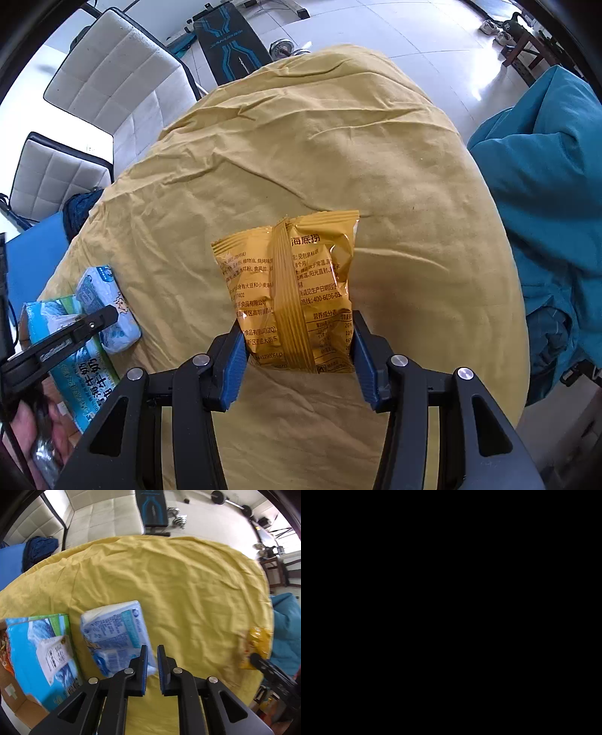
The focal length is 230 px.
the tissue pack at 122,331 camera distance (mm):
178
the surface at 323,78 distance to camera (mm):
141
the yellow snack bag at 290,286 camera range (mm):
95
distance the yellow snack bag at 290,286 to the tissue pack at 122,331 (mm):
205
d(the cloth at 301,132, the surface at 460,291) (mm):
147
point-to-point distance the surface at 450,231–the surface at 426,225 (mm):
16
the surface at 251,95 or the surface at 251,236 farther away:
surface at 251,95
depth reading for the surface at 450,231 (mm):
118
